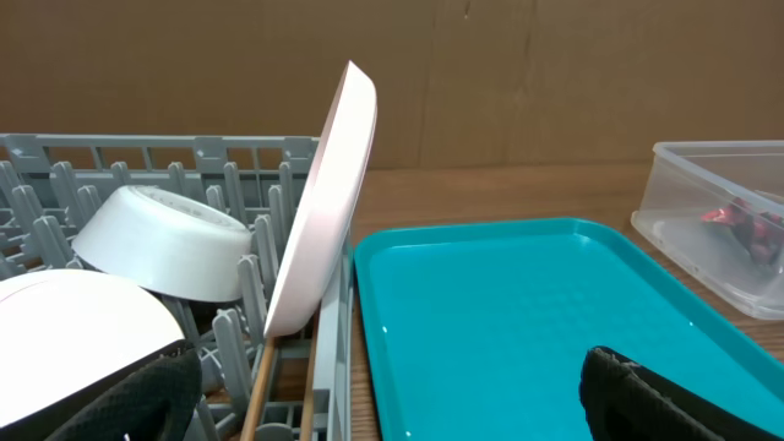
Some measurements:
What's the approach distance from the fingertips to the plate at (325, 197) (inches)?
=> 4.1 inches
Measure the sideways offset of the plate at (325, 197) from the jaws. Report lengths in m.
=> 0.032 meters left
